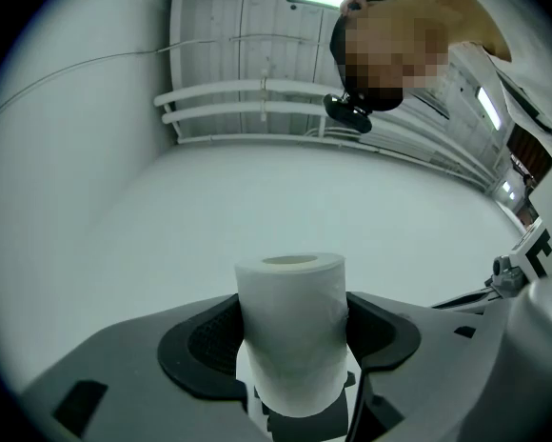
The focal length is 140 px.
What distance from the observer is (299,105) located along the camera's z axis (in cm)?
94.1

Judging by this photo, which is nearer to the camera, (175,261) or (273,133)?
(175,261)

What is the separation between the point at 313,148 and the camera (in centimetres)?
115.4

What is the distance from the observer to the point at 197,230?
0.510 metres

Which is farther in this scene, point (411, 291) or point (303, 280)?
point (411, 291)

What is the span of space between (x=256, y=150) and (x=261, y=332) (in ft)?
3.908

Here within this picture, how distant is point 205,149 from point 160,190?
625 millimetres

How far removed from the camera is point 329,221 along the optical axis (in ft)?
1.792

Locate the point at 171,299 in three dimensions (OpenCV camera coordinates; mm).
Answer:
(-297, 219, 331)

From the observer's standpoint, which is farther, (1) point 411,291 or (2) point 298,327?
(1) point 411,291

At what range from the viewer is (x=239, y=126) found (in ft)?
4.442

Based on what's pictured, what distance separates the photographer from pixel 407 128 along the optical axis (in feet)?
3.173

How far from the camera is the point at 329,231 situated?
511 millimetres

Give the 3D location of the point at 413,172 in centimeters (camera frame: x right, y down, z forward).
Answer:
(132.5, -48.0, 101.1)

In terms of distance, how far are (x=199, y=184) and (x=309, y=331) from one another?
2.719 feet

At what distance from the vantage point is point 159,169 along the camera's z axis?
89.6 centimetres

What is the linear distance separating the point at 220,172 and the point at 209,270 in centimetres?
60.6
